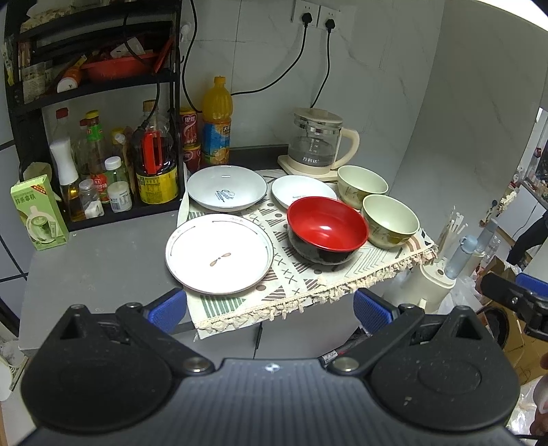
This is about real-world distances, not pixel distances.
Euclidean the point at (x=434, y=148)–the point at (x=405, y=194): 12.3 inches.
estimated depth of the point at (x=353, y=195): 25.0 inches.
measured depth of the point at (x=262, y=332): 21.4 inches.
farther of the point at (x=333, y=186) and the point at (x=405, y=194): The point at (x=405, y=194).
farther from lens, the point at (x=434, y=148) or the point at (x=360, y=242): The point at (x=434, y=148).
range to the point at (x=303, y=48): 24.9 inches.
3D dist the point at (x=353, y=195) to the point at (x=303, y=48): 18.5 inches.
